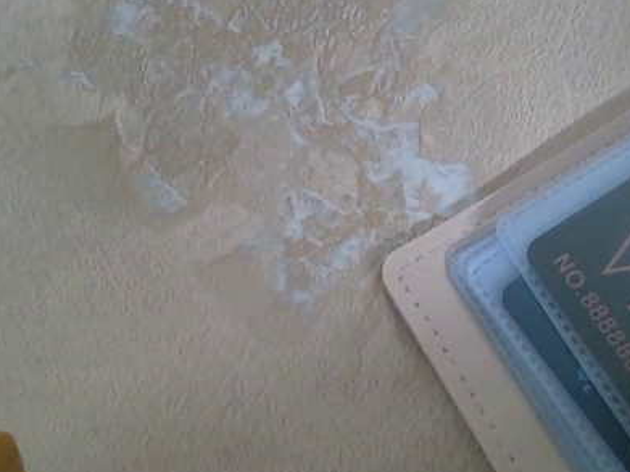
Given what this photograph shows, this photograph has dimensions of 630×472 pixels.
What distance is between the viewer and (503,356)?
11.0cm

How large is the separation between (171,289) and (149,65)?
0.05 m

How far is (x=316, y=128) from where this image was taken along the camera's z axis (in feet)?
0.40

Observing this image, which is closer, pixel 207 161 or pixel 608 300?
pixel 608 300

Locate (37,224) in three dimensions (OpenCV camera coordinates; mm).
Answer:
(-57, -2, 129)

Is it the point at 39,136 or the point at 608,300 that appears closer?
the point at 608,300

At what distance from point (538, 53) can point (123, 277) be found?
0.09 metres

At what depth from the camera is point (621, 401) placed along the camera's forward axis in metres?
0.10

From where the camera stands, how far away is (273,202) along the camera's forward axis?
0.398 feet

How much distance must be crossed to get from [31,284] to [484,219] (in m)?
0.09

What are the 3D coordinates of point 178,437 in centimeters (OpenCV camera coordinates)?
(-2.6, 3.8, 11.8)

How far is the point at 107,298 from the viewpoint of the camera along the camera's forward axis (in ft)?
0.41

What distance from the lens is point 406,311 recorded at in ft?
0.38

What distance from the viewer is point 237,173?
0.404 feet

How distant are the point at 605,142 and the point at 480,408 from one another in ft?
0.17

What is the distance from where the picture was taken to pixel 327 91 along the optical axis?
122 mm

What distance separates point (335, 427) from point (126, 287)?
0.05 m

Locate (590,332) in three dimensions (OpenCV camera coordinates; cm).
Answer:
(4.4, 1.5, 9.9)

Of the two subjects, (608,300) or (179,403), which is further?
(179,403)

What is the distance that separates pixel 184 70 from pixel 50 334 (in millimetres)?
59

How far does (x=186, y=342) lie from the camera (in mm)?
121
